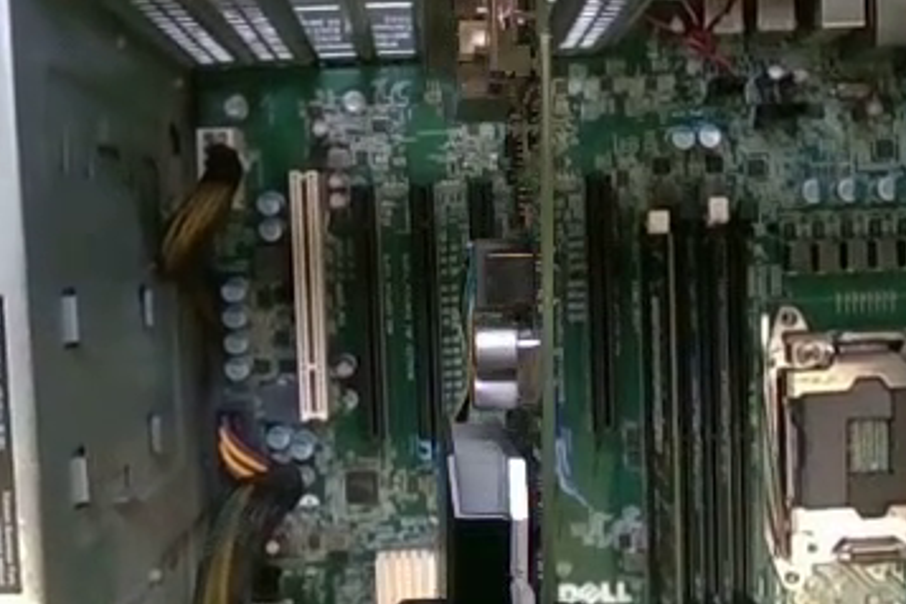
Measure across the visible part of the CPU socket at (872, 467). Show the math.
Real size ≈ 8.2 cm
Edge pixels: (868, 331), (875, 559)
Apparent size = √((875 - 868)² + (559 - 331)²) = 228 px
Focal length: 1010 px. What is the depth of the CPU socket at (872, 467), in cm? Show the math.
Depth = focal length × real size / apparent size = 1010 × 8.2 / 228 = 36.3 cm
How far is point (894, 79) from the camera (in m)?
0.350
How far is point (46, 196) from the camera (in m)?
0.226
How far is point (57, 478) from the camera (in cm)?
22.6
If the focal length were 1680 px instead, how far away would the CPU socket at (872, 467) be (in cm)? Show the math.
Depth = focal length × real size / apparent size = 1680 × 8.2 / 228 = 60.4 cm
